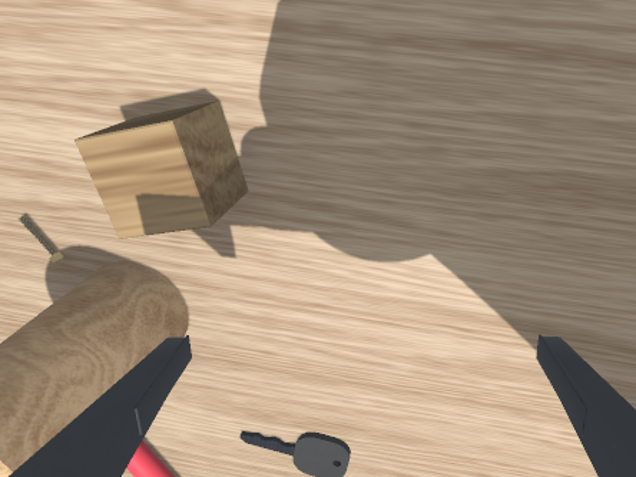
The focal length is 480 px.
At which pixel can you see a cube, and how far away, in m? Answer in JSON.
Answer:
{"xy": [165, 171], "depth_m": 0.144}

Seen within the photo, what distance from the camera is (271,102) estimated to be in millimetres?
161

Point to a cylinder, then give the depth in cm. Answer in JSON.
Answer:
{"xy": [26, 390], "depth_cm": 14.3}

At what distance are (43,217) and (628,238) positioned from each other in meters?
0.22

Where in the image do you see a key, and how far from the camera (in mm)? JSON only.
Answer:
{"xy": [308, 453], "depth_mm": 225}

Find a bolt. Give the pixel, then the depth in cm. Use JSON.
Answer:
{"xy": [42, 239], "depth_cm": 20.6}

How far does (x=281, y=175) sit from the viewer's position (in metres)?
0.17

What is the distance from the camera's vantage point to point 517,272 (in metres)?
0.17

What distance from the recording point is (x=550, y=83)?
137mm

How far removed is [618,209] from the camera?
0.15 m

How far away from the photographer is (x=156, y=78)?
16.7 cm

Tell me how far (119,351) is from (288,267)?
0.209 ft

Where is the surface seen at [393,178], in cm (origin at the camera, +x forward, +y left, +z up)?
(16.1, -2.6, 2.0)

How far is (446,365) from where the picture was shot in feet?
0.62

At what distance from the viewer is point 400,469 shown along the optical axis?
221mm

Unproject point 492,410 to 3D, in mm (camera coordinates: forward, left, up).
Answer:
(194, -73, -71)
